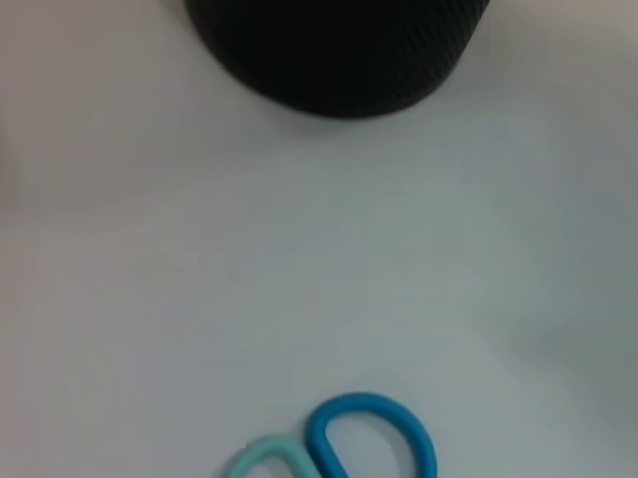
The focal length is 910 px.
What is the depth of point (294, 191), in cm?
22.9
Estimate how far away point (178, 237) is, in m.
0.219
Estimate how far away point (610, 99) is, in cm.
25.8
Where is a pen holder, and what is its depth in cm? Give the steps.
Pixel: (345, 45)
Edge pixels: (206, 44), (465, 44)
Size in the image = 465 − 206 = 259 px
Real size ≈ 6.6 cm
Distance = focal length × real size ÷ size in the image = 910 × 6.6 ÷ 259 = 23.2 cm
